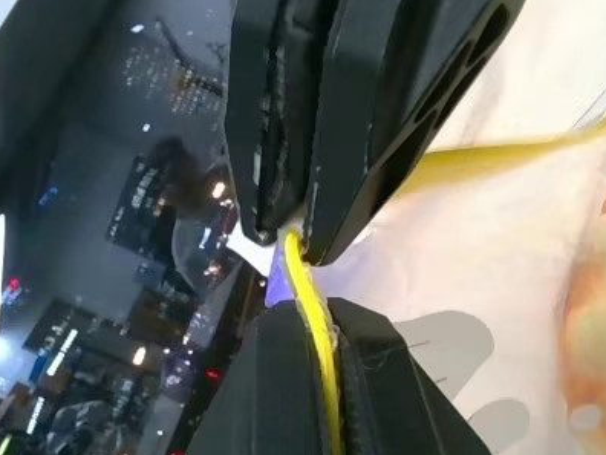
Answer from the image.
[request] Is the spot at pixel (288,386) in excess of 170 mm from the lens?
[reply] No.
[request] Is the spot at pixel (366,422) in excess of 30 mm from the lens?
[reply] Yes.
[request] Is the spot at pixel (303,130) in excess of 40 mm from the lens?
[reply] Yes.
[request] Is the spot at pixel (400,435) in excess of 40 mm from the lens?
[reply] Yes.
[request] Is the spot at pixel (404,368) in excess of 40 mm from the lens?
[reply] Yes.
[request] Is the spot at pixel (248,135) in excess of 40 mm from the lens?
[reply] Yes.
